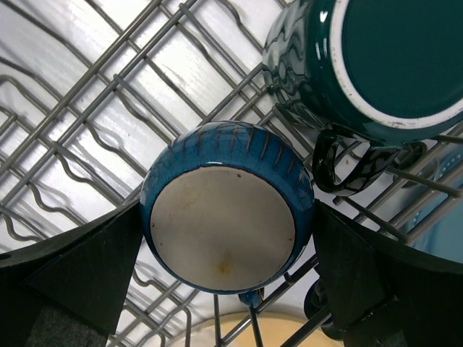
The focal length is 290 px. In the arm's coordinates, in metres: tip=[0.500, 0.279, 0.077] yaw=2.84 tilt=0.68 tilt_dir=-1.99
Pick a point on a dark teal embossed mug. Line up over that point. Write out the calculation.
Dark teal embossed mug: at (364, 70)
Going straight down, the gripper lands at: (227, 207)
Gap right in the image ≈ 0.045 m
Gap up in the image ≈ 0.063 m
Image right, in the arm's axes = (cos(yaw), sin(yaw)) = (cos(2.84), sin(2.84)) = (-0.955, 0.297)
Image up, in the arm's axes = (-sin(yaw), cos(yaw)) = (-0.297, -0.955)
Move = gap right × image right + gap up × image up = 0.045 × (-0.955, 0.297) + 0.063 × (-0.297, -0.955) = (-0.062, -0.047) m
Target = tip + move = (0.500, 0.279) + (-0.062, -0.047) = (0.438, 0.232) m
Distance to move = √((-0.062)² + (-0.047)²) = 0.078 m
Lined up before moving (within 0.02 m)? 0.078 ≥ 0.02, so no
